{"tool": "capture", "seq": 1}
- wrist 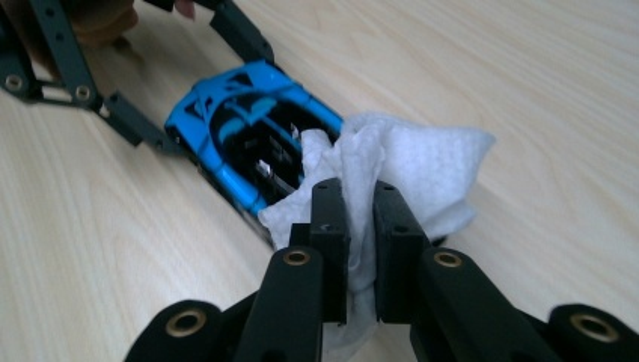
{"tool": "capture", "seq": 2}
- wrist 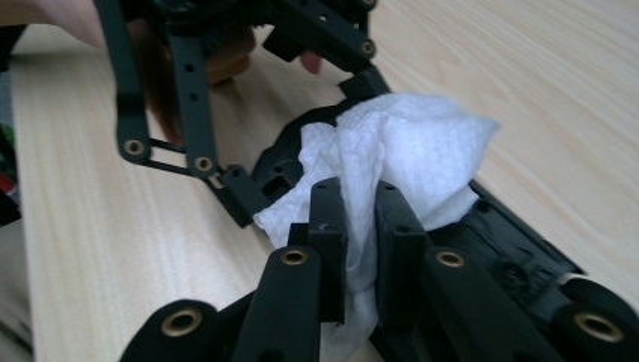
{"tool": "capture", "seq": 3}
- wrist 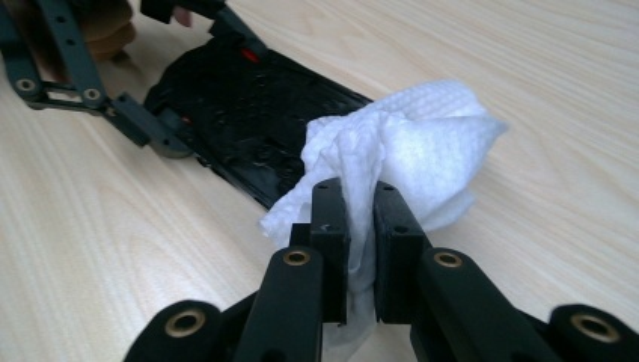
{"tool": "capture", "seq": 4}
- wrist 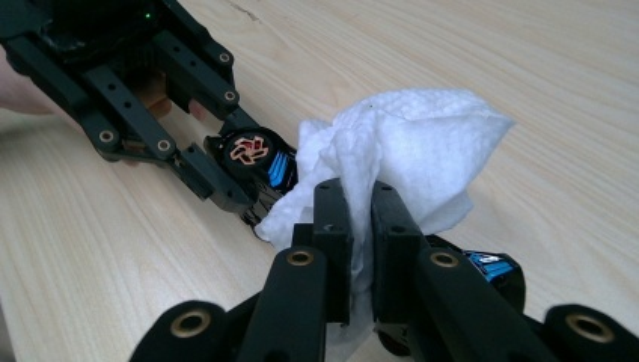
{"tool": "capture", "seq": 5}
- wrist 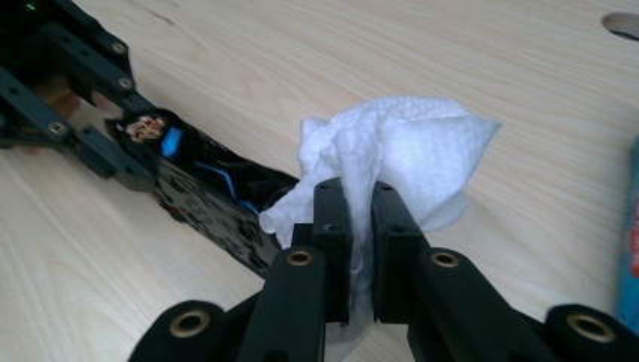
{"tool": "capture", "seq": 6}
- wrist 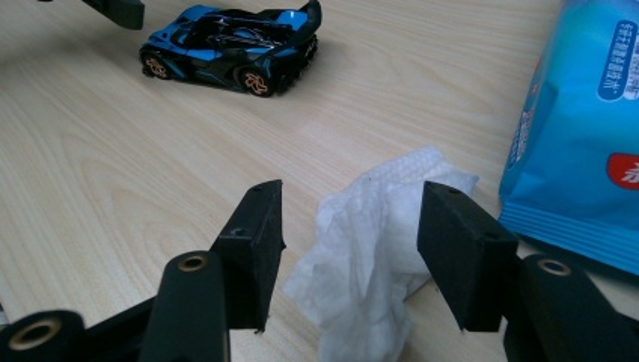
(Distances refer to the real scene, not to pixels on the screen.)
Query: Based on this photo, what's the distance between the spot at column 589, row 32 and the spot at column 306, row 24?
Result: 14.9 centimeters
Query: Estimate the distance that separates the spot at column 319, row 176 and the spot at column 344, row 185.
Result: 1.4 centimeters
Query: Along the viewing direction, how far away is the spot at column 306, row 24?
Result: 21.2 centimeters
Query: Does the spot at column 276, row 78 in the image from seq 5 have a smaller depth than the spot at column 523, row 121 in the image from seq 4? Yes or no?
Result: no
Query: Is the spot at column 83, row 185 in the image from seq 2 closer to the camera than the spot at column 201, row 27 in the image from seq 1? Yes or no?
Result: yes
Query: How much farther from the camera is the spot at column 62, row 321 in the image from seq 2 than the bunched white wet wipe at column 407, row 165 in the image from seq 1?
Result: 3.8 centimeters
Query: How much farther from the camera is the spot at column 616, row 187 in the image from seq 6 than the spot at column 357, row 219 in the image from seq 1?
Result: 2.0 centimeters
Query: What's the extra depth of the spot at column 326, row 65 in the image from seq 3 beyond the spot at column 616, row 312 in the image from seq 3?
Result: 9.0 centimeters
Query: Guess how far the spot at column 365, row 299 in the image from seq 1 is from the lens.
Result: 8.2 centimeters
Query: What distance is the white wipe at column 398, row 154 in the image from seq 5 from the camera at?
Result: 10.5 centimeters
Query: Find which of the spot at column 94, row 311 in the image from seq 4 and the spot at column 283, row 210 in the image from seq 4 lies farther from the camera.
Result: the spot at column 94, row 311 in the image from seq 4
